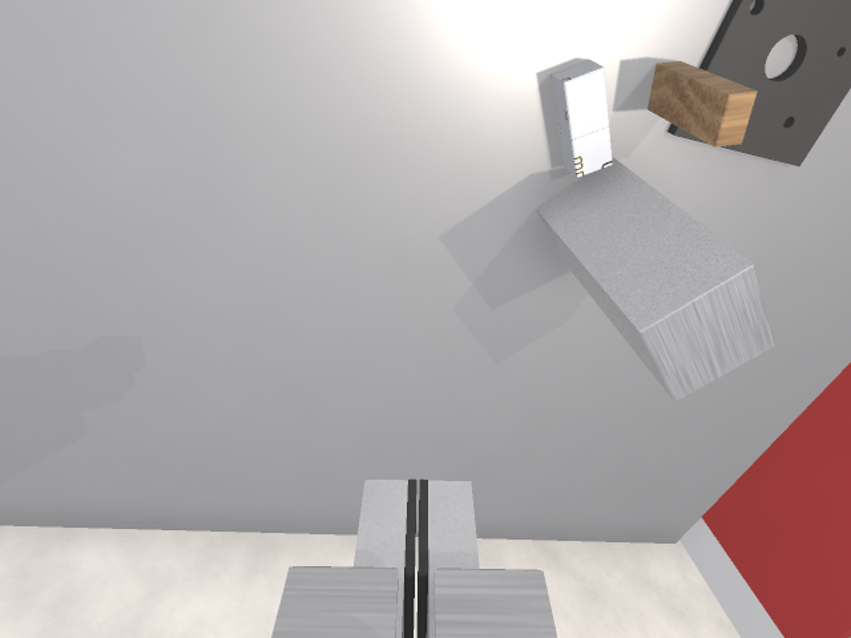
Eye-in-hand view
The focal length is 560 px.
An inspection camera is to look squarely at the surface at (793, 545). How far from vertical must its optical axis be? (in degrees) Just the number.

90

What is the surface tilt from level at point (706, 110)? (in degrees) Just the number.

90

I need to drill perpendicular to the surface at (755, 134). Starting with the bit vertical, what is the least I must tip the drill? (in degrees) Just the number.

0

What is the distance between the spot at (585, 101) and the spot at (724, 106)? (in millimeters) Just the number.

78

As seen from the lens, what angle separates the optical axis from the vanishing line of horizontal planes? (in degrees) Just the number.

52

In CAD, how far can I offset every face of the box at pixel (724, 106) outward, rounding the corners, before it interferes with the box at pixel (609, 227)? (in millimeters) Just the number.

37

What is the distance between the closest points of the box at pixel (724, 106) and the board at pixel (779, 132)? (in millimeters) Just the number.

8

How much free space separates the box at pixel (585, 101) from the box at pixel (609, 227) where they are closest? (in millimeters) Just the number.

10

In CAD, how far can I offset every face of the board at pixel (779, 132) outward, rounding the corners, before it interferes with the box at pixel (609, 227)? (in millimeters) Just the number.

41

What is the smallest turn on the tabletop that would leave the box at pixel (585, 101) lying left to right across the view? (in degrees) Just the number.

73

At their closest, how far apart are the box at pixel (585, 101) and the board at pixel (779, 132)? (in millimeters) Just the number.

52

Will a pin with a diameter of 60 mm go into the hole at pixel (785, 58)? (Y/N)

N

